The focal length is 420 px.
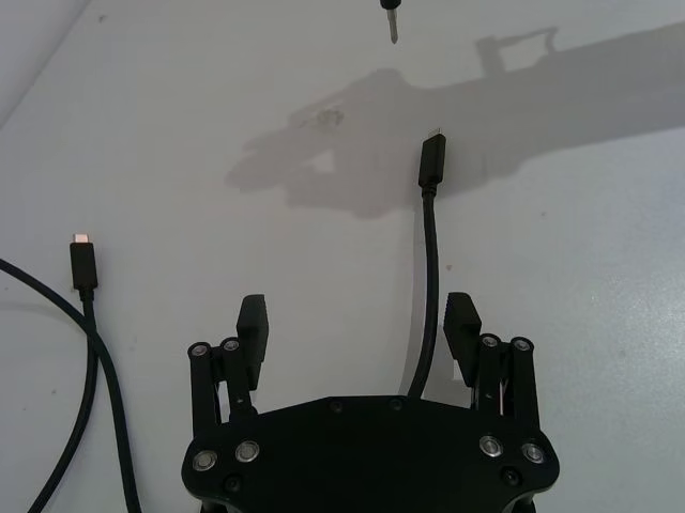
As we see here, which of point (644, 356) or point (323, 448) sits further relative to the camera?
point (644, 356)

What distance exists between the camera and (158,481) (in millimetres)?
192

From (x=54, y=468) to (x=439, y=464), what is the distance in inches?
8.02

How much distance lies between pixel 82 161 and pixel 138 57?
0.121m

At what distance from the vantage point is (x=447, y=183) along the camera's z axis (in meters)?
0.230

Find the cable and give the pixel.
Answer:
[432, 250]

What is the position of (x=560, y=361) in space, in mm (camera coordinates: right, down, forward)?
(91, 47, 175)

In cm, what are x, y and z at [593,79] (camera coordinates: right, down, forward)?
(14.6, -10.0, 24.4)

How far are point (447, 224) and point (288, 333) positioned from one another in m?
0.098

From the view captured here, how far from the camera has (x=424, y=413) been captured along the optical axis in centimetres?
11.0

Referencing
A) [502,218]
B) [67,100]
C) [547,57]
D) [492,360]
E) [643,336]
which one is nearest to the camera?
[492,360]

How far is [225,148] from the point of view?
0.934 ft

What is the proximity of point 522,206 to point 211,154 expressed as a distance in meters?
0.199

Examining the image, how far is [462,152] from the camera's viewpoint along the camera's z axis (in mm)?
239

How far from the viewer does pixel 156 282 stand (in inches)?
9.40

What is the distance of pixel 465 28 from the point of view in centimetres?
29.0

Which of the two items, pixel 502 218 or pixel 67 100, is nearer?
pixel 502 218

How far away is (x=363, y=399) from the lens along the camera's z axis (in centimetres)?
11.5
